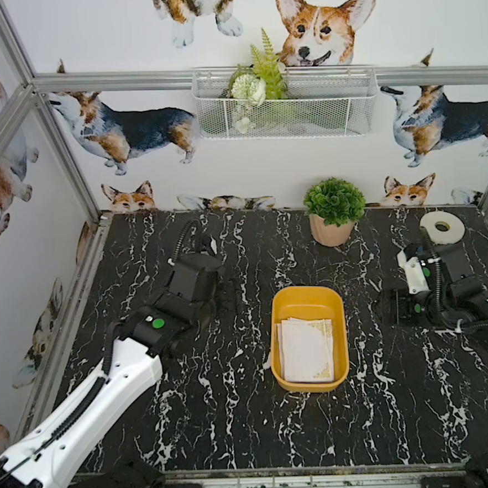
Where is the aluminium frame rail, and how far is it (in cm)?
(47, 77), 93.7 cm
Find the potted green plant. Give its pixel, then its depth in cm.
(332, 205), 101.2 cm
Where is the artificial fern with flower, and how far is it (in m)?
(266, 78), 0.830 m
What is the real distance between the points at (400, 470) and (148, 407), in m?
0.527
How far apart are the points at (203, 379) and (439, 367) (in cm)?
52.8
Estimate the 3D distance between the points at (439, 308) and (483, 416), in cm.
41.3
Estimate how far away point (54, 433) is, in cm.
43.0
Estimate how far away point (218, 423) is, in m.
0.855
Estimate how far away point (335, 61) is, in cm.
94.3
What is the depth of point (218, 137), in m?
0.926
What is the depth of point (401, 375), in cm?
91.3
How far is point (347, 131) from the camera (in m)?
0.926
